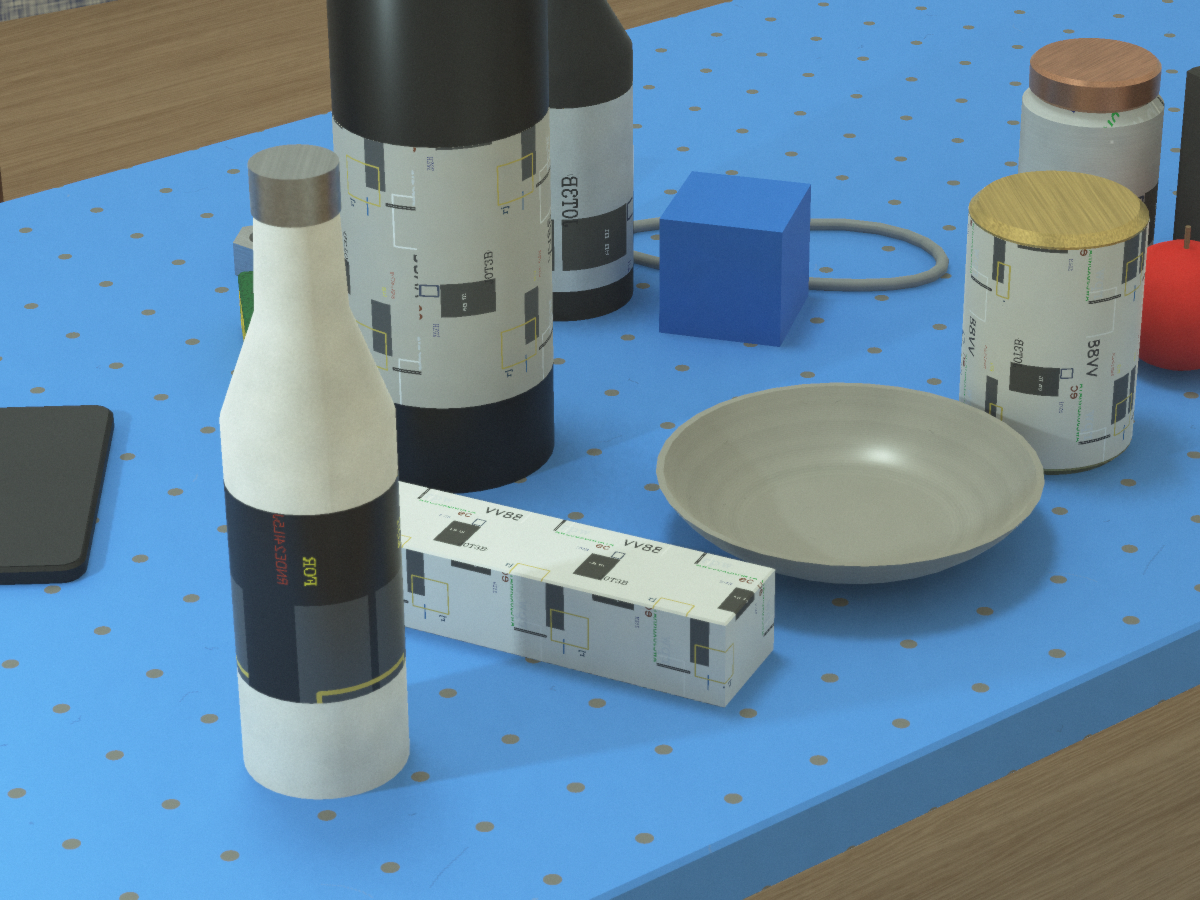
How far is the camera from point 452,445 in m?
1.321

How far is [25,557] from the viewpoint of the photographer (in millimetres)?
1270

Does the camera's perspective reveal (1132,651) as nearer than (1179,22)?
Yes

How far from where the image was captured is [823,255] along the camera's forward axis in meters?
1.540

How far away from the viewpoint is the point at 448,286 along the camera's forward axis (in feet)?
4.222

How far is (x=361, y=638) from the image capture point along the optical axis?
110.8cm

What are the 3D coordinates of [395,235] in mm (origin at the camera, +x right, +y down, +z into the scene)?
(-82, -86, 1280)

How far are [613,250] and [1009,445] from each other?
245 mm

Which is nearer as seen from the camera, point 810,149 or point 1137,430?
point 1137,430

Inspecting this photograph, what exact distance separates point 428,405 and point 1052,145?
32.3 centimetres

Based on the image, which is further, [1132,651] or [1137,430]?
[1137,430]

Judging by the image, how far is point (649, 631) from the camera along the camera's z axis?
3.883 feet

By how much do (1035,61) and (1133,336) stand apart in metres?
0.175

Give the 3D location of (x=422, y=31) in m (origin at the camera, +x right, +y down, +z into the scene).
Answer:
(-0.068, -0.161, 1.236)

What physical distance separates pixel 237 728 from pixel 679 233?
0.372 metres

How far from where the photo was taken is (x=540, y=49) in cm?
127.0

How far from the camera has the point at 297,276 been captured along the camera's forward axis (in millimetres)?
1054
